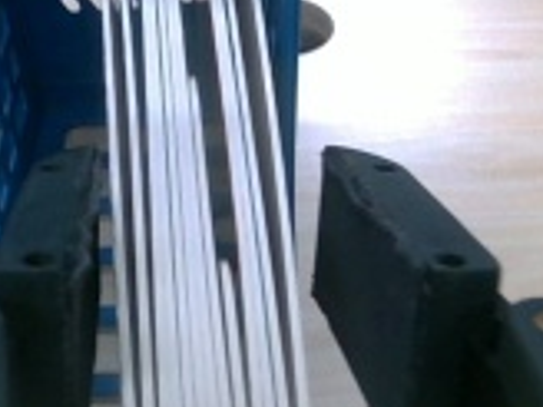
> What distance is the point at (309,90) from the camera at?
31.5 cm
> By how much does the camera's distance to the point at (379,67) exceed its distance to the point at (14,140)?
8.6 cm
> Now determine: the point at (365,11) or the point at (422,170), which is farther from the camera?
the point at (365,11)
